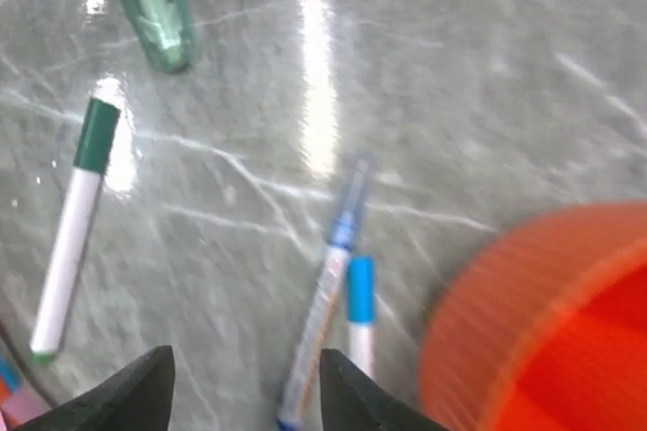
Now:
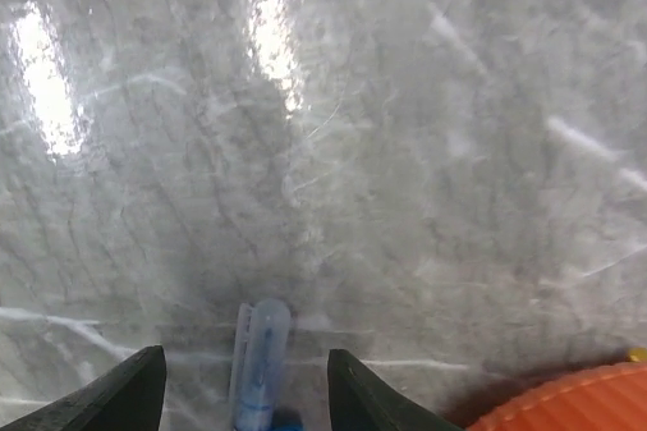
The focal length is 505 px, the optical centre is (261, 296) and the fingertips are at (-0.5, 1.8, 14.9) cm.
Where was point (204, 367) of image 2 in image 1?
[310, 200]
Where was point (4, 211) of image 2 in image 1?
[202, 73]
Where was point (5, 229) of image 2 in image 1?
[199, 85]
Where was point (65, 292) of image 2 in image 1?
[228, 133]
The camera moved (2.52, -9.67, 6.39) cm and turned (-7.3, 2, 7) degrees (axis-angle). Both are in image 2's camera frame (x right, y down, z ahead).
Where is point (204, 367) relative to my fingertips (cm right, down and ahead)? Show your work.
Same point in image 1: (310, 200)
Lens distortion: small
With the camera's turn undone = (310, 200) rotated by (7.3, -2, -7) degrees = (277, 127)
Shift in y = 127 − 367 = -240 px
Pixels from centre = 127 − 296 = -169 px
Depth = (focal length × move down − pixels from centre × move ahead) ÷ shift = (505 × (-9.67) − (-169) × 6.39) ÷ (-240) = (-4883.35 − (-1079.91)) ÷ (-240) = -3803.44 ÷ (-240) = 15.8 cm
Right of the camera = (x − centre x) × depth ÷ focal length = (204 − 261) × 15.8 ÷ 505 = -1.8 cm
Down from the camera = (y − centre y) × depth ÷ focal length = (367 − 296) × 15.8 ÷ 505 = 2.2 cm
Offset = (right, down, depth) − fingertips = (-1.8, 2.2, 15.8) − (-0.5, 1.8, 14.9) = (-1.3, 0.4, 0.9) cm
Between the fingers? yes
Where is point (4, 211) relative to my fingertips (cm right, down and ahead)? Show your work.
Same point in image 1: (202, 73)
Lens distortion: small
With the camera's turn undone = (202, 73) rotated by (7.3, -2, -7) degrees = (147, 1)
Shift in y = 1 − 211 = -210 px
Pixels from centre = 1 − 296 = -295 px
Depth = (focal length × move down − pixels from centre × move ahead) ÷ shift = (505 × (-9.67) − (-295) × 6.39) ÷ (-210) = (-4883.35 − (-1885.05)) ÷ (-210) = -2998.3 ÷ (-210) = 14.3 cm
Right of the camera = (x − centre x) × depth ÷ focal length = (4 − 261) × 14.3 ÷ 505 = -7.3 cm
Down from the camera = (y − centre y) × depth ÷ focal length = (211 − 296) × 14.3 ÷ 505 = -2.4 cm
Offset = (right, down, depth) − fingertips = (-7.3, -2.4, 14.3) − (-0.5, 1.8, 14.9) = (-6.8, -4.2, -0.6) cm
Between the fingers? no
